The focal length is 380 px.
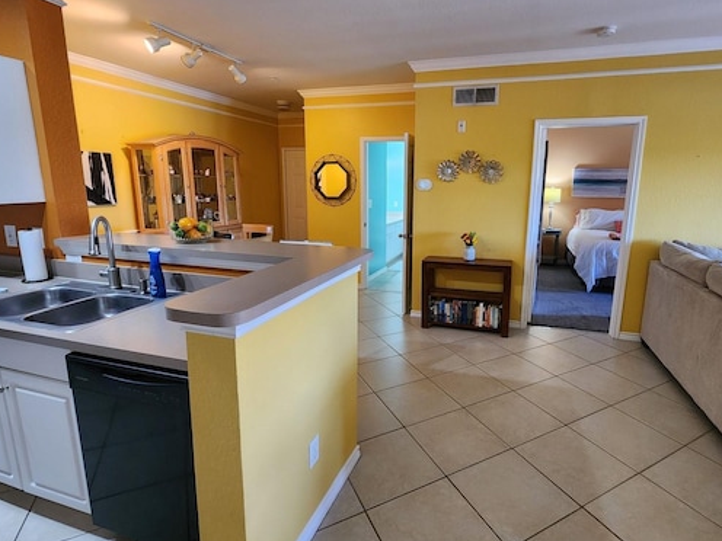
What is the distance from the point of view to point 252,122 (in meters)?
5.97

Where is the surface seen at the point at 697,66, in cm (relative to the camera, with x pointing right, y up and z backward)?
(266, 161, -270)

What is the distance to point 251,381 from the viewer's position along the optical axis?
1.13 meters

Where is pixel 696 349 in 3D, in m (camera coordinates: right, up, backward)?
(2.13, -0.50, -2.26)

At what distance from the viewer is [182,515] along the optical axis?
1.35m

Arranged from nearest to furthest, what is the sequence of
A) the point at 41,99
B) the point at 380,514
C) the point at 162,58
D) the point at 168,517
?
the point at 168,517 < the point at 380,514 < the point at 41,99 < the point at 162,58

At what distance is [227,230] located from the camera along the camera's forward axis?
5021 millimetres

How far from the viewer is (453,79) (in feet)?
11.2

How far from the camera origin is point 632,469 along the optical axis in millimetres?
1841

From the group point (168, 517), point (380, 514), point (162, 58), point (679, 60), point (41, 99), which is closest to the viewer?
point (168, 517)

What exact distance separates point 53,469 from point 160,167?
3.46 m

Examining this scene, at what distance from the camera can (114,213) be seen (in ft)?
14.0

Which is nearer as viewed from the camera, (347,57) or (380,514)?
(380,514)

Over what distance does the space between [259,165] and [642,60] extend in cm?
510

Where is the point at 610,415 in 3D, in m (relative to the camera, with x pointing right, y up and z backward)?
(1.55, -0.89, -2.26)

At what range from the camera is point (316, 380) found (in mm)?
1522

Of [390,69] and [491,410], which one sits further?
[390,69]

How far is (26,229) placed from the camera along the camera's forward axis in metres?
2.33

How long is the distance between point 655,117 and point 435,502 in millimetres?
3296

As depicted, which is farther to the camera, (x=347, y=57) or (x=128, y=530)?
(x=347, y=57)

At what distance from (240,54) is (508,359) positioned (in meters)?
3.47

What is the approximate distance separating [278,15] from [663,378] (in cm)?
374

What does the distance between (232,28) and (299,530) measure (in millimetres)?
3126
